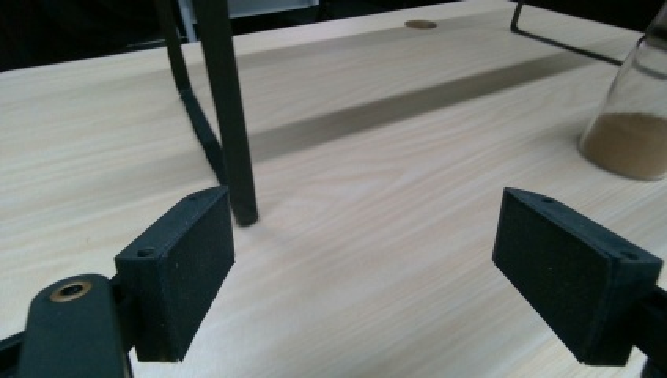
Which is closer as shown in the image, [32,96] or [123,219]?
[123,219]

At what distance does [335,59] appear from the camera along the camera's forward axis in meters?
0.342

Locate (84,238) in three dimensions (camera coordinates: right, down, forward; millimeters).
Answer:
(-117, 23, 159)

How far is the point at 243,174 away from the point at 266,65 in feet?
0.701

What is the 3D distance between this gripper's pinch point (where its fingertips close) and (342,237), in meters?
0.050

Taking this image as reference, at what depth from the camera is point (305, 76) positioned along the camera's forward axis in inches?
12.14

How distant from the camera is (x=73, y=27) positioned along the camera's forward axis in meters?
1.677

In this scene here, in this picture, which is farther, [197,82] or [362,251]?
[197,82]

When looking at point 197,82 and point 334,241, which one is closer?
point 334,241

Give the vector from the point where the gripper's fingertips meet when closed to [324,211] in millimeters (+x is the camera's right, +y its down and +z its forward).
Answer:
(-14, 4, 60)

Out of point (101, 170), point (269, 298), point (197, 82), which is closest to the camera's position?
point (269, 298)

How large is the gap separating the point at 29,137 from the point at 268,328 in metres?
0.221

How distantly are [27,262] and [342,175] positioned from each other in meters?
0.152

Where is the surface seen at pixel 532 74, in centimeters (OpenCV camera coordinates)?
(18.5, -10.6, 31.5)

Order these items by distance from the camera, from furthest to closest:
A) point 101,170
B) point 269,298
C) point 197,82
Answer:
point 197,82 > point 101,170 > point 269,298

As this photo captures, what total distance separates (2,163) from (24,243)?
8.4cm

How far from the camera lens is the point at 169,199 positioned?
17.9 centimetres

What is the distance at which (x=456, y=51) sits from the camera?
0.364 m

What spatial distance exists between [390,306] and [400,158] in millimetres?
101

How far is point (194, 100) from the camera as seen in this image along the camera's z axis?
0.259 metres

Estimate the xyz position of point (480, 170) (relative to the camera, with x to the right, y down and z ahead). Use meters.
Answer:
(0.086, -0.011, 0.200)

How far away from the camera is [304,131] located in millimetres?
234

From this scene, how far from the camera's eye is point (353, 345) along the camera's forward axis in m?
0.122

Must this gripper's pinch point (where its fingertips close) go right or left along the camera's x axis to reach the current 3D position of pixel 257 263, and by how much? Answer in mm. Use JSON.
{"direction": "left", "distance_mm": 43}

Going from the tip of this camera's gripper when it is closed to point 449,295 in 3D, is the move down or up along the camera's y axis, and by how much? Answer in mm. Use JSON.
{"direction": "down", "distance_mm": 35}

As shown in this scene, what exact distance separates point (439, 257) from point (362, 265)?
35mm

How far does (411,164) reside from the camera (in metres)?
0.204
